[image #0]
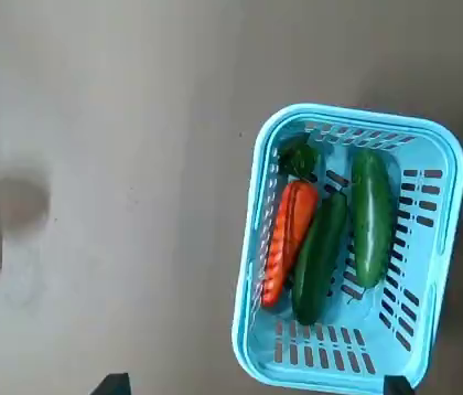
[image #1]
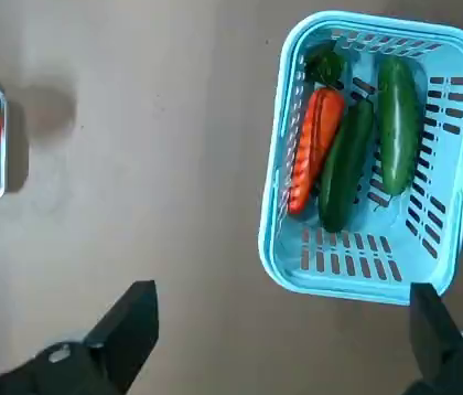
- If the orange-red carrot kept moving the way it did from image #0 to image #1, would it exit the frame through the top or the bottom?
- the top
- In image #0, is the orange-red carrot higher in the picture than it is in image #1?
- no
